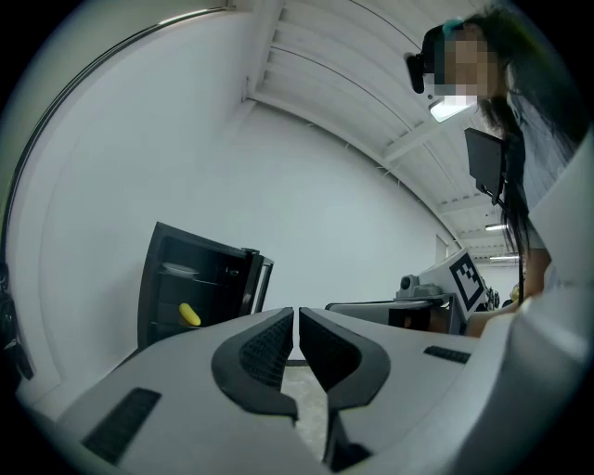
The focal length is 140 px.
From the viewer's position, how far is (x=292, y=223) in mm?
1315

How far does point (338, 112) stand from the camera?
137.8 centimetres

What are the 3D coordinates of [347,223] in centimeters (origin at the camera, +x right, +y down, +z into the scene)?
(55.9, -16.0, 152.4)

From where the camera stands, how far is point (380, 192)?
5.858 ft

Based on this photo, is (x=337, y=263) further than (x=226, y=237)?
Yes

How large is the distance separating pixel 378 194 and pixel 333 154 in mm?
822

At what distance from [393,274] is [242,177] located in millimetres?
2208

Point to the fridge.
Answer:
[157,277]

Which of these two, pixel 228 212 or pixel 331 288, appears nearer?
pixel 228 212

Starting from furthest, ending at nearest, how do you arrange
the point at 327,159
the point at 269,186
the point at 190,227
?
the point at 327,159
the point at 269,186
the point at 190,227

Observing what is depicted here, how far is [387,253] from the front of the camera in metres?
1.698

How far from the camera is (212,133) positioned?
0.992 metres

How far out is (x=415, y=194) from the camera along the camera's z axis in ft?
6.962

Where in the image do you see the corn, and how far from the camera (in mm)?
(188, 315), 474 mm

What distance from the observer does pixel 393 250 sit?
1744 millimetres

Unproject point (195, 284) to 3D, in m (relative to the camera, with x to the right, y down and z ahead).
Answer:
(-0.564, 0.260, 0.651)

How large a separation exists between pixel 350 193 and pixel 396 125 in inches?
44.79

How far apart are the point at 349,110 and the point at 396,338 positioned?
213.4 cm

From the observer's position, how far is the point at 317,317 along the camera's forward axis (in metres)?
0.090
